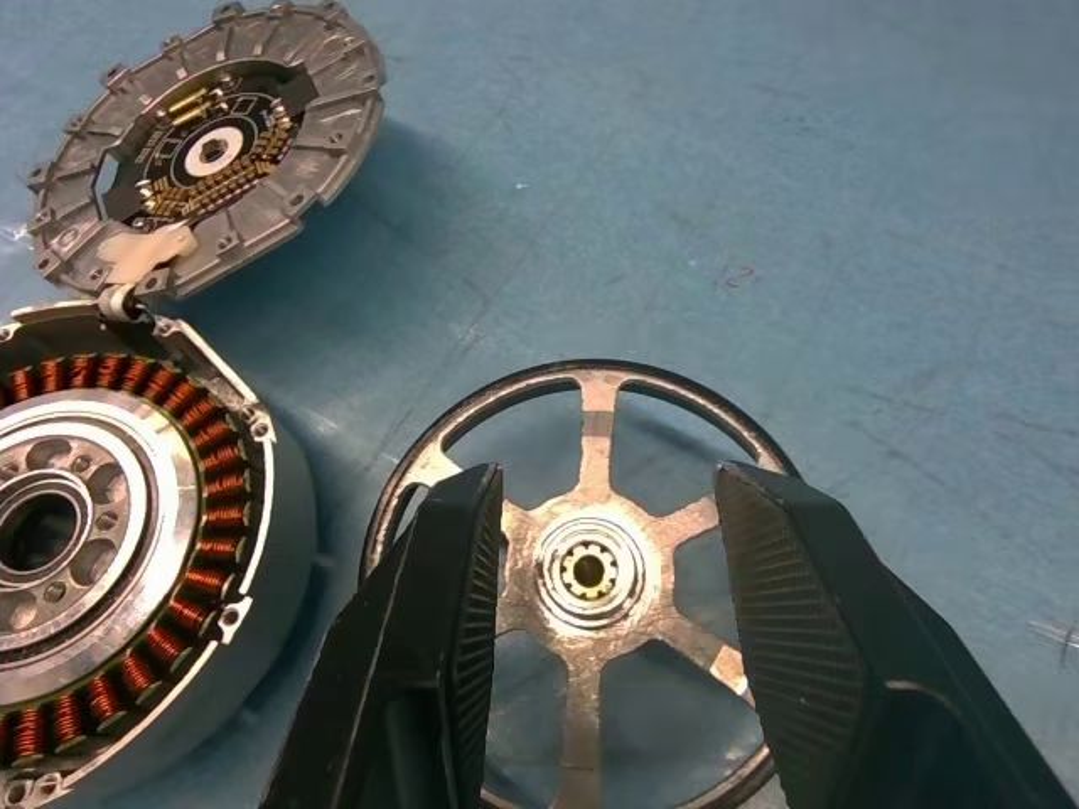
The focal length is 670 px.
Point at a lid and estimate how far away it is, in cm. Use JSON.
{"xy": [193, 169], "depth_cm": 16.6}
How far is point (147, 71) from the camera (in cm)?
18.3
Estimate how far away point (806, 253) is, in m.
0.185
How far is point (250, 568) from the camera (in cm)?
11.6
